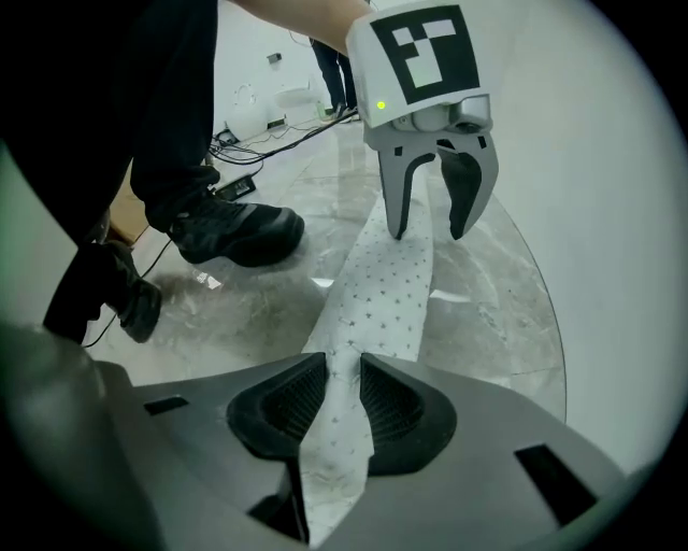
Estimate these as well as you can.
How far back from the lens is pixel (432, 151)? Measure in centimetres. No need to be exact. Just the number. 10
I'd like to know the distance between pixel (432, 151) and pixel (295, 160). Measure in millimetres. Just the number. 563
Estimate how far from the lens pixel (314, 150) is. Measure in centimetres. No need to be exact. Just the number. 55
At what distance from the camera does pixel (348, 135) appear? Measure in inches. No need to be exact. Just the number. 26
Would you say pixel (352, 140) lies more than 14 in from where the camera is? Yes.
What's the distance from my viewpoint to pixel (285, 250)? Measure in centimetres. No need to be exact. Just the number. 23
